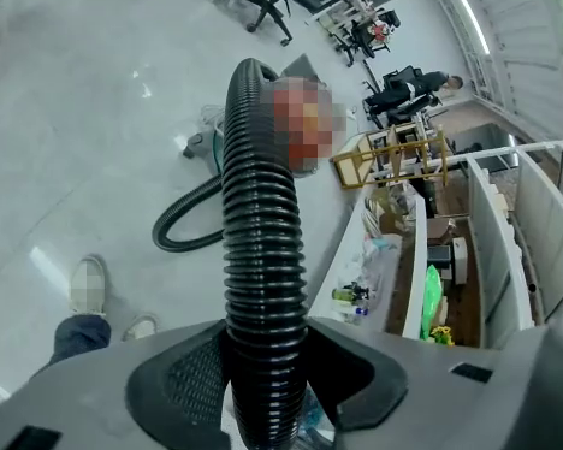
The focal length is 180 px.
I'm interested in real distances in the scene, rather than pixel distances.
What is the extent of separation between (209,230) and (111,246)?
33.7cm

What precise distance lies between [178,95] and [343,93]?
2.127 metres

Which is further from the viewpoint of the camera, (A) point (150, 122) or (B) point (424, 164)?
(B) point (424, 164)

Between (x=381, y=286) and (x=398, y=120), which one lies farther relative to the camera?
(x=398, y=120)

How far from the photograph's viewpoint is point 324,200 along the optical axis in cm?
125.4

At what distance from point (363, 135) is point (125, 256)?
1.945m

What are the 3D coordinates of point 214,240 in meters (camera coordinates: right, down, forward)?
(-0.246, 0.055, 0.642)

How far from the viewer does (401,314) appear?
1.121 meters

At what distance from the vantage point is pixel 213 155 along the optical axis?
624 mm

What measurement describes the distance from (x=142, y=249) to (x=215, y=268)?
27.2cm

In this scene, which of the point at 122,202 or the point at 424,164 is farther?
the point at 424,164

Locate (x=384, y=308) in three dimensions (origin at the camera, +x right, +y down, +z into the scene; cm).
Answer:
(77.3, 61.3, 120.2)

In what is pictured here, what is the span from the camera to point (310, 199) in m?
1.135

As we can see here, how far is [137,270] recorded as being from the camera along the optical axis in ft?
1.493

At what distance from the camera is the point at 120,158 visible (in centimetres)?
43.7

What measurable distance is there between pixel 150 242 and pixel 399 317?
60.45 inches

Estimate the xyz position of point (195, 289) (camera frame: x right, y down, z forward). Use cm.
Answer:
(-30.4, 23.0, 58.3)

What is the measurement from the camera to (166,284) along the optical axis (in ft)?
1.686

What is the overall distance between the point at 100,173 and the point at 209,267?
1.599 ft

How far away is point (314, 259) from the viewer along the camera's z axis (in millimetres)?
1107

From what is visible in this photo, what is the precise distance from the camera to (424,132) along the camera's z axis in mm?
1906

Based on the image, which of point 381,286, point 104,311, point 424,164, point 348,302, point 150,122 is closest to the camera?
point 104,311

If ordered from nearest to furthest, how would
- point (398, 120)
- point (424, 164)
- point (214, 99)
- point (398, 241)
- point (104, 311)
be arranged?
1. point (104, 311)
2. point (214, 99)
3. point (424, 164)
4. point (398, 241)
5. point (398, 120)
